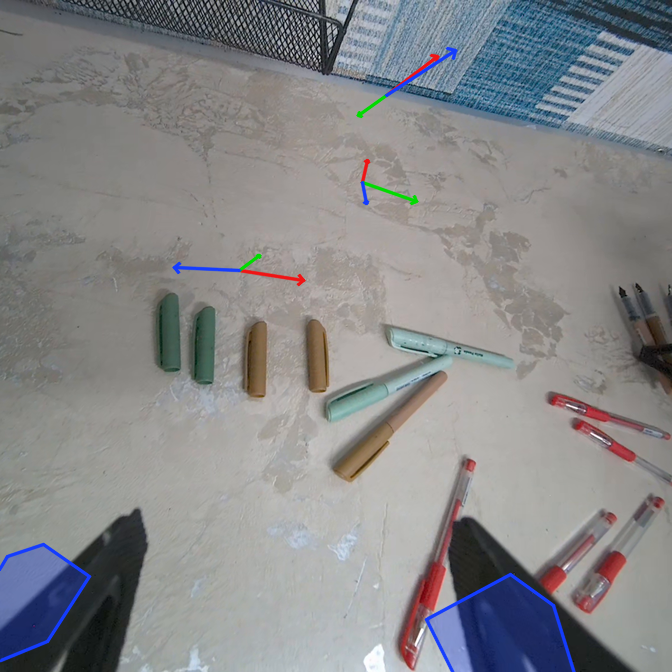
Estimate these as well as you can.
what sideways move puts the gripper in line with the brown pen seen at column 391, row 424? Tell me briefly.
Estimate: 82 mm to the right.
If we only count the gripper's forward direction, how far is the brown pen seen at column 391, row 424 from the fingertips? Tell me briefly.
Roughly 182 mm.
